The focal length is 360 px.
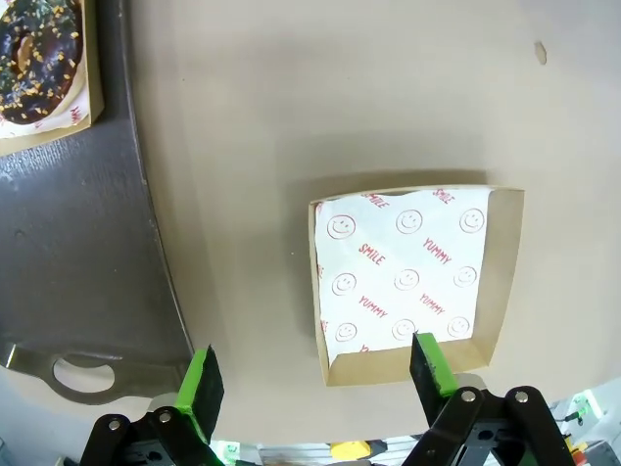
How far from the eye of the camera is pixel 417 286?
0.24 m

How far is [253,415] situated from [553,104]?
35.8 centimetres

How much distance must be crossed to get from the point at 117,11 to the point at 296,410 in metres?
0.34

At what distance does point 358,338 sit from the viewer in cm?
26.0

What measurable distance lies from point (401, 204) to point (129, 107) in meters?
0.18

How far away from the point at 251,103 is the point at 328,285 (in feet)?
0.42

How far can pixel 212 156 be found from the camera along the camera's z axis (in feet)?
0.69

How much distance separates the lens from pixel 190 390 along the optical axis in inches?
4.02

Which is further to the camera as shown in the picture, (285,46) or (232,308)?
(232,308)

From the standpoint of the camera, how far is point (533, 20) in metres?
0.17

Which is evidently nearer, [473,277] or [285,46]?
[285,46]

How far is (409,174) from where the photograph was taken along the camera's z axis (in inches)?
8.37

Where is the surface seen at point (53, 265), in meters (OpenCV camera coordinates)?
(-0.212, 0.026, 0.238)

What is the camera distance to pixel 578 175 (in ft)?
0.68

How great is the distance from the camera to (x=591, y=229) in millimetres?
225

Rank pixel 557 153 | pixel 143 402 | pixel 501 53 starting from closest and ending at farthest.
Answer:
pixel 501 53 → pixel 557 153 → pixel 143 402

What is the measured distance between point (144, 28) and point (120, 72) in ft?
0.10

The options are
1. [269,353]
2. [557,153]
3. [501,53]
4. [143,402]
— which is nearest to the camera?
[501,53]

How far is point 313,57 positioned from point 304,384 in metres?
0.25

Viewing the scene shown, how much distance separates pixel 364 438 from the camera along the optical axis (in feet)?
1.04

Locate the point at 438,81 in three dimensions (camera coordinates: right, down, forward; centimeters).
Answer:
(7.6, -9.0, 18.9)

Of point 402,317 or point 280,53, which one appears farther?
point 402,317

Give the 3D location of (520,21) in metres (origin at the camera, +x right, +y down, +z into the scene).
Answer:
(0.134, -0.136, 0.169)
